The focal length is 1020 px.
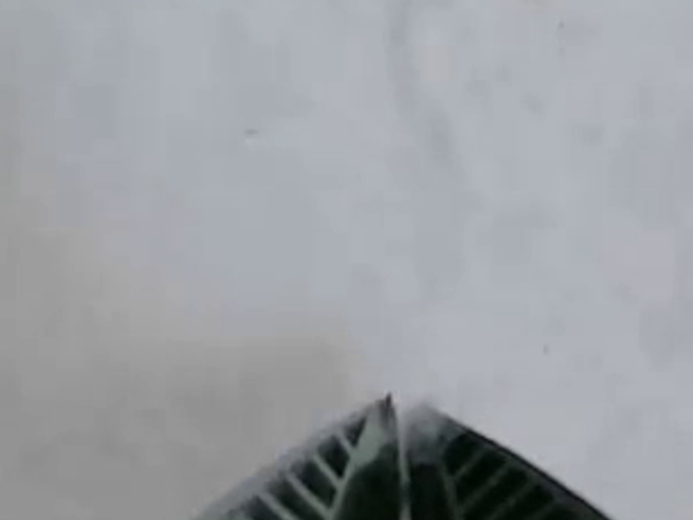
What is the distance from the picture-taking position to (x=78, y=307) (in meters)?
0.171

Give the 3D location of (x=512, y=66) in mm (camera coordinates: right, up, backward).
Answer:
(28, 32, -168)

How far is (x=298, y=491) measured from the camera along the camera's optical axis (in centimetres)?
11.2

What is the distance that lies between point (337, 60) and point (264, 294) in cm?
4.2

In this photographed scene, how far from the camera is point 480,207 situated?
0.535 feet

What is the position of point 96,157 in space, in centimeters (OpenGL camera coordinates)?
(-4.2, 1.7, -17.7)

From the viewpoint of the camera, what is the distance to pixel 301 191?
0.555 ft

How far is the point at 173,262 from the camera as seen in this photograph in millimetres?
169

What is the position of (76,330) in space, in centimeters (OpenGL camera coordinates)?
(-4.3, -1.1, -17.0)

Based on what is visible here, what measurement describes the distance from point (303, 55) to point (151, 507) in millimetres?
77

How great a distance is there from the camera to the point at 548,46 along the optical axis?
0.552ft

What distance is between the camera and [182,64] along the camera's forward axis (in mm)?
179

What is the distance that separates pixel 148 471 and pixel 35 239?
0.143 ft

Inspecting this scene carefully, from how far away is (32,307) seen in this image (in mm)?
172

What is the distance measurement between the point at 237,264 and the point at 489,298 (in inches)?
1.62

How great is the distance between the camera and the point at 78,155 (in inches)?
7.01
